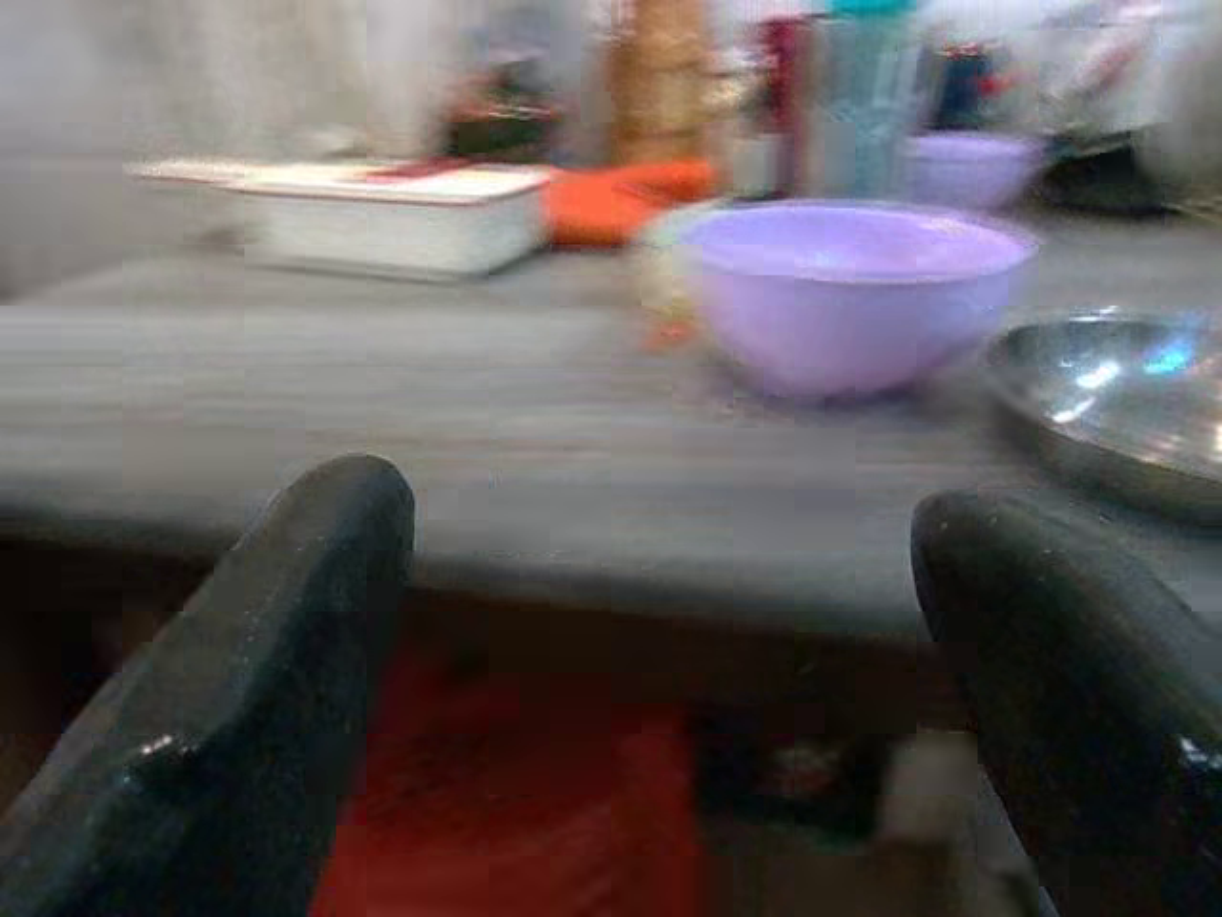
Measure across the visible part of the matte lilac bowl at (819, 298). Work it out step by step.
Actual size ≈ 12.1 cm
Opposite edges: (699, 298), (1009, 298)
Size in the image = 1009 - 699 = 310 px
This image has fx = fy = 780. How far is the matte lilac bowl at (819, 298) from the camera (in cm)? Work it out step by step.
Depth = focal length × actual size / size in the image = 780 × 12.1 / 310 = 30.4 cm
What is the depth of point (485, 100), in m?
0.707
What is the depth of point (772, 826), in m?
0.937
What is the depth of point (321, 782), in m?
0.070
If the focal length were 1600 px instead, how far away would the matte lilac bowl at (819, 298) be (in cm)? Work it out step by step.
Depth = focal length × actual size / size in the image = 1600 × 12.1 / 310 = 62.5 cm
